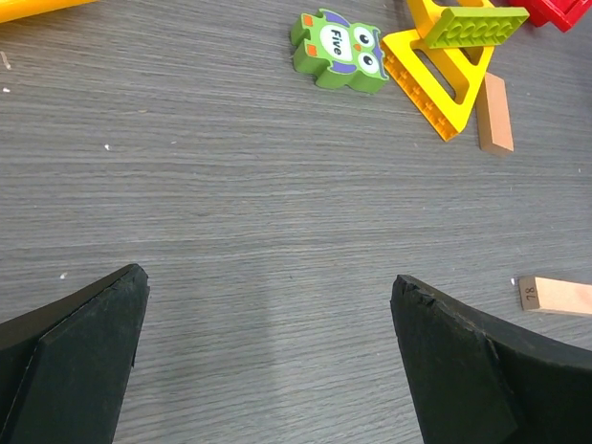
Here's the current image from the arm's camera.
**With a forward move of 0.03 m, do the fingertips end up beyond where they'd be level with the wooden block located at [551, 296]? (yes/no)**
No.

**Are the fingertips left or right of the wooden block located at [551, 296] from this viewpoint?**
Left.

